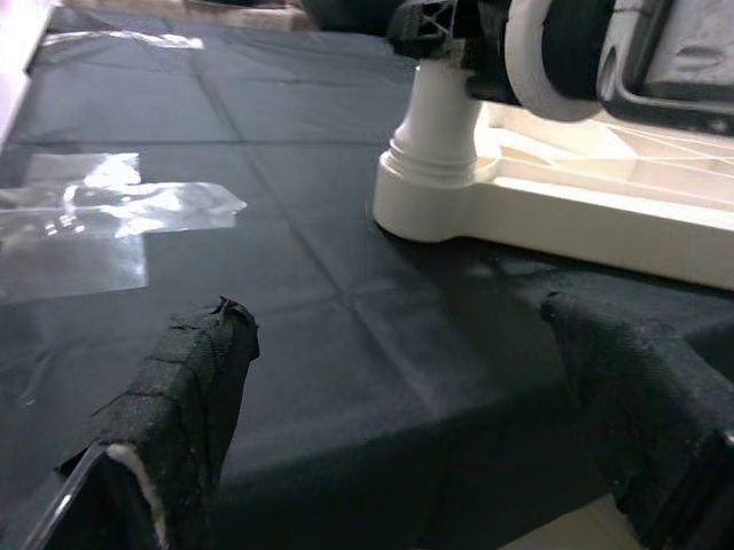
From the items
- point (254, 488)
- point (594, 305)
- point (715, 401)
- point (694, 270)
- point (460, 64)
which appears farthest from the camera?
point (694, 270)

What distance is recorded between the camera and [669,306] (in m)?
0.25

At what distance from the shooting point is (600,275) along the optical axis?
269 mm

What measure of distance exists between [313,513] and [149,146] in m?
0.28

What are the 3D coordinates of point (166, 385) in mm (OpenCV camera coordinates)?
(-28, 16, 67)

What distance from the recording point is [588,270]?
271 millimetres

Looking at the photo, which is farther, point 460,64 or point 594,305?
point 460,64

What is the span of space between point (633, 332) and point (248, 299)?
0.16m

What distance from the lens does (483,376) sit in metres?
0.19

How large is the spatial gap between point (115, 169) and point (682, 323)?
1.102ft

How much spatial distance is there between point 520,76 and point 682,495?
0.516ft

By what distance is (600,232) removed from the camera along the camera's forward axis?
0.26 metres

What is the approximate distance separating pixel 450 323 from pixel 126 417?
16.7cm

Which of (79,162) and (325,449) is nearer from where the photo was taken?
(325,449)

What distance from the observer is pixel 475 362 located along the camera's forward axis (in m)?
0.20

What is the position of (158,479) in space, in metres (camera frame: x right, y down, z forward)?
(-0.027, 0.027, 0.061)

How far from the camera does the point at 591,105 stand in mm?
186

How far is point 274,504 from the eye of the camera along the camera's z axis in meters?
0.15

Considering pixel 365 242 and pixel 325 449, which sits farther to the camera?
pixel 365 242

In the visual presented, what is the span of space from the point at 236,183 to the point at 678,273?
0.27 metres

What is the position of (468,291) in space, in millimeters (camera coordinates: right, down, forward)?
(51, 11, 237)

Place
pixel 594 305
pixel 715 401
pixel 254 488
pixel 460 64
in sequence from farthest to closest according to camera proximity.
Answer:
pixel 460 64, pixel 254 488, pixel 594 305, pixel 715 401

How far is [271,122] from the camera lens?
1.384ft
